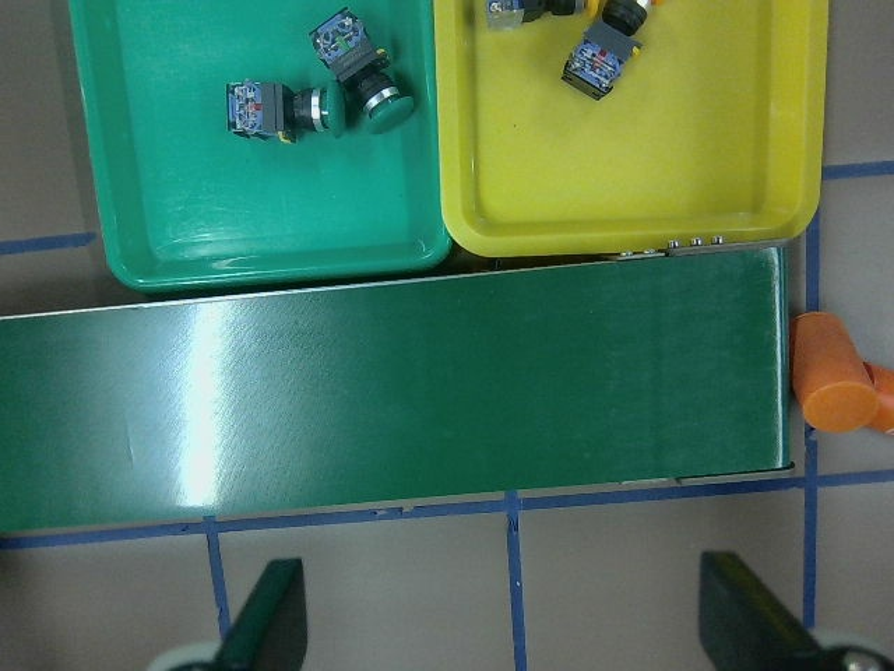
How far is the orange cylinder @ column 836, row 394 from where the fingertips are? 0.36 m.
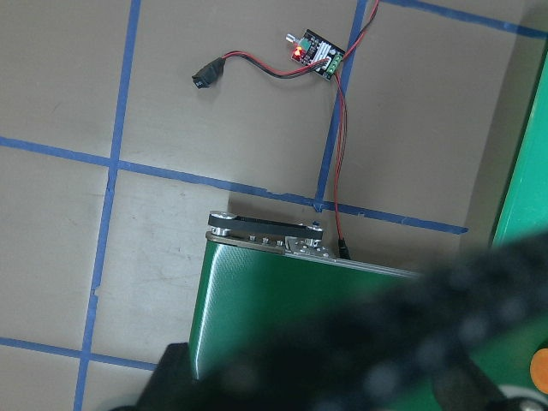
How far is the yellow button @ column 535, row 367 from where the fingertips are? 0.40 m.
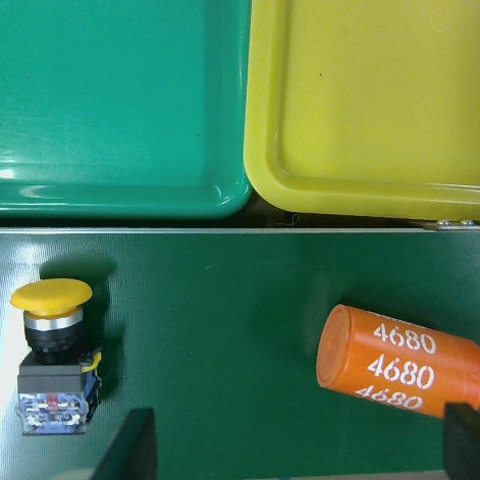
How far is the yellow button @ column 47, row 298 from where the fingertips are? 0.15 m.
